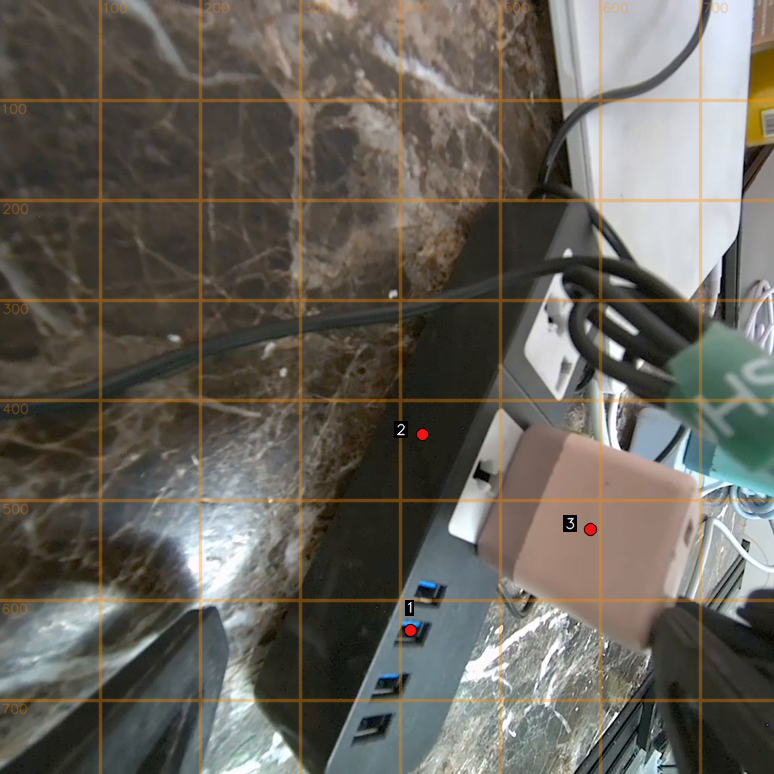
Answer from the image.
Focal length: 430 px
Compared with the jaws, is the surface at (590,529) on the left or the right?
right
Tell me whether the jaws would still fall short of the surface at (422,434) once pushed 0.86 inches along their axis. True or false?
true
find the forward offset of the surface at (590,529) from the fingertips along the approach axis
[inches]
approx. 0.8 inches
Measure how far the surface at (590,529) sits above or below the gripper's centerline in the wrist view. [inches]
up by 0.4 inches
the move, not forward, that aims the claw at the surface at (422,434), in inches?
left by 0.1 inches / up by 0.9 inches
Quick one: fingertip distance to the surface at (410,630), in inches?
approx. 0.9 inches
